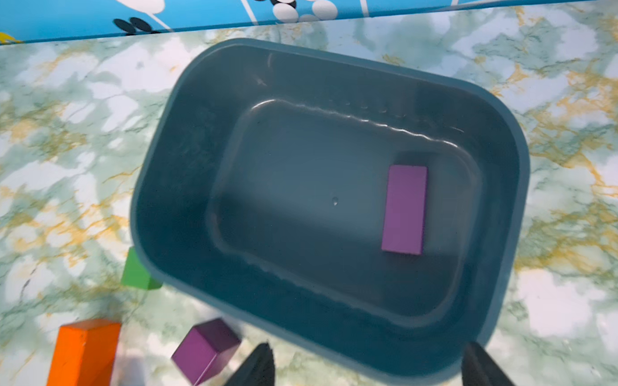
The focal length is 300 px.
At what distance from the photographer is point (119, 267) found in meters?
0.305

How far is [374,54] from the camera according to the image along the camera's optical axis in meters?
0.257

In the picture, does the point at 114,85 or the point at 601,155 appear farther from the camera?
the point at 114,85

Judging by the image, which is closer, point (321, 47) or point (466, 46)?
point (466, 46)

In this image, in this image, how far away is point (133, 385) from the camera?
0.922 ft

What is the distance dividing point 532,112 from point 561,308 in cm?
13.4

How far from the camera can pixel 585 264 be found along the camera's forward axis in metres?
0.177

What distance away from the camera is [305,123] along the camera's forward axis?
26.0 centimetres

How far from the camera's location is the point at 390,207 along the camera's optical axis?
210 mm

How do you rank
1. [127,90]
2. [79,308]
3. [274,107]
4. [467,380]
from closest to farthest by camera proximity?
[467,380] < [274,107] < [79,308] < [127,90]

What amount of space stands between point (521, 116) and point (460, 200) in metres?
0.078

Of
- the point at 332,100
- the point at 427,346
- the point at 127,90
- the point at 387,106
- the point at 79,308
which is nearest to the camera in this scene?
the point at 427,346

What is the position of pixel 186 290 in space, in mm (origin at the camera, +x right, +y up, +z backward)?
(-74, -56, -202)

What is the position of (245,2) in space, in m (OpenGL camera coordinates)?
(-0.058, 0.173, -0.301)

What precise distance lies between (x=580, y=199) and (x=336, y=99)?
7.55 inches

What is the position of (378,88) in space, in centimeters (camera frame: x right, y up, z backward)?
(4.9, 6.6, -19.6)

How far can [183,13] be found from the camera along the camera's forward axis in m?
0.331

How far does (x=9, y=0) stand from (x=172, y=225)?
1.025 feet

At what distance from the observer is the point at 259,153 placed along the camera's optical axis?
27.2cm

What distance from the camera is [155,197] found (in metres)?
0.234

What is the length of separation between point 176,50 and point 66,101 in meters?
0.132

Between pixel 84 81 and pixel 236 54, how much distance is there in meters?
0.221

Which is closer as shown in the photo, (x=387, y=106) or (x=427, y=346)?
(x=427, y=346)
